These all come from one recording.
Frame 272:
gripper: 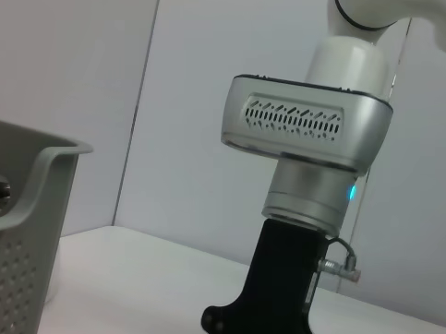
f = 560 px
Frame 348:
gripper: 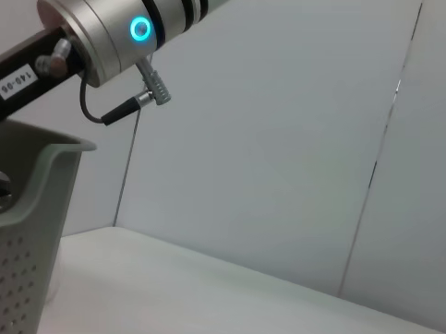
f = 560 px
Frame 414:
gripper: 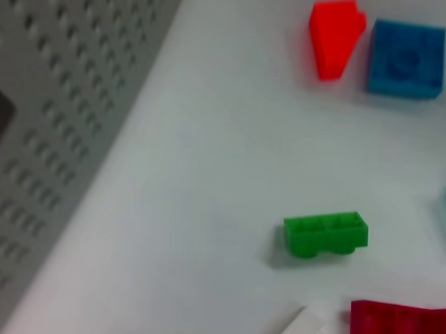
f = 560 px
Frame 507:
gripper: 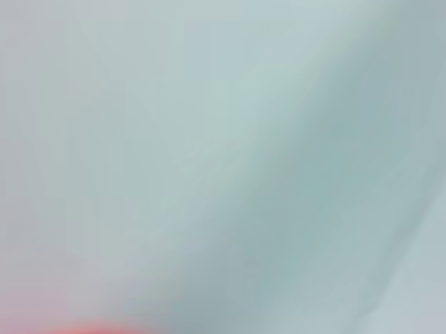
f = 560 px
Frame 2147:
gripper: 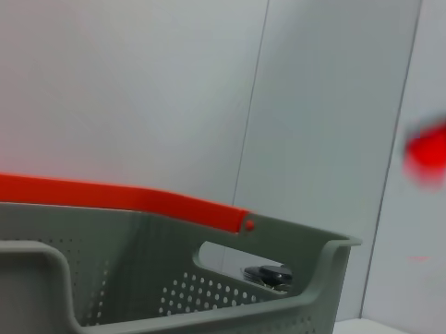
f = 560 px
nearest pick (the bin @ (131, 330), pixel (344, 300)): The bin @ (131, 330).
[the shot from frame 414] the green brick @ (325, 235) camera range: 222 millimetres.
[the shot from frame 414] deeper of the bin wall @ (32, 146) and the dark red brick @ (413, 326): The dark red brick.
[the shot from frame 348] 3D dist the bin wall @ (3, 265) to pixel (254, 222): 633 millimetres.
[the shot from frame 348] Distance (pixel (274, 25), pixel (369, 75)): 163 millimetres.
